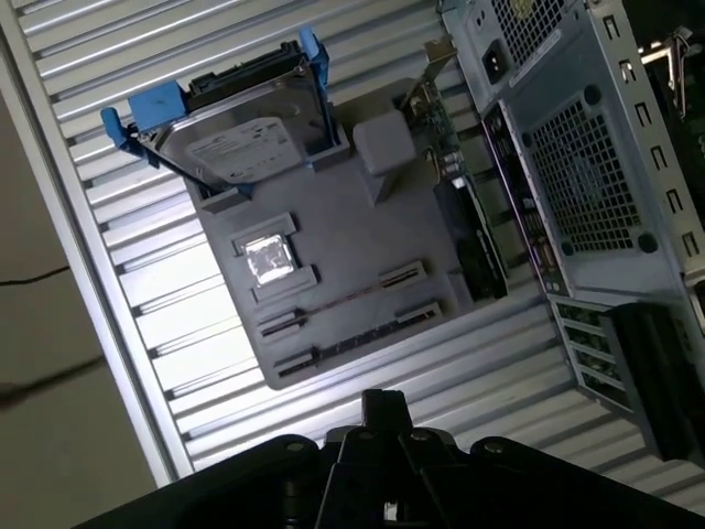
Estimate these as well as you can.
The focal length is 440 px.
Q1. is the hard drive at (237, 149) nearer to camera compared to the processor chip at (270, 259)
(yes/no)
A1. Yes

